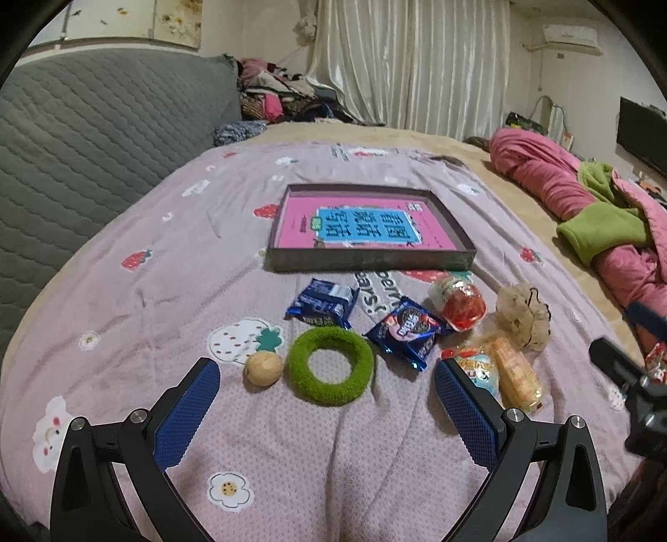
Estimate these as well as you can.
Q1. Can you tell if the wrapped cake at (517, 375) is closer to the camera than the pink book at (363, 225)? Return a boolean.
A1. True

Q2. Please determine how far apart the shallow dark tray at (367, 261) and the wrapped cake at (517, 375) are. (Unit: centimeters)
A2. 23.5 centimeters.

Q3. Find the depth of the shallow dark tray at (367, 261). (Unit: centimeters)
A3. 34.3 centimeters.

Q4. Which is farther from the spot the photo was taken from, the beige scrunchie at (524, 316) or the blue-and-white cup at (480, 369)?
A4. The beige scrunchie.

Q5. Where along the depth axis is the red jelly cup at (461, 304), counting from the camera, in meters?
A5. 0.232 meters.

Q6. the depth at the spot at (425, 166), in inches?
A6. 27.7 inches.

